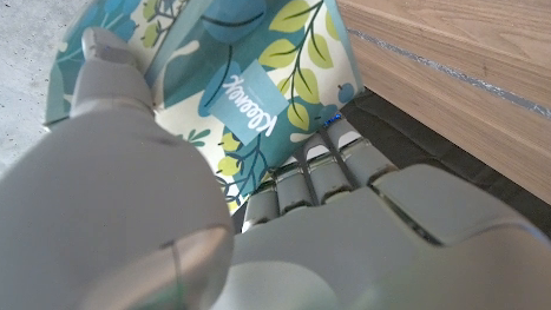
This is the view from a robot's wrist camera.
distance from camera to pixel (x=367, y=94) in centimeters? Digits only.
Answer: 78.7
How far does pixel (x=54, y=24) sit from pixel (x=537, y=70) in centimeters? Digits only.
Answer: 104.8
I want to know how far pixel (x=17, y=20) is from pixel (x=391, y=52). Report lengths in centimeters. Digits only.
Answer: 94.5
how far away is pixel (x=54, y=24) from the camera in this shot
Report lengths in centimeters. Digits only.
Answer: 75.8
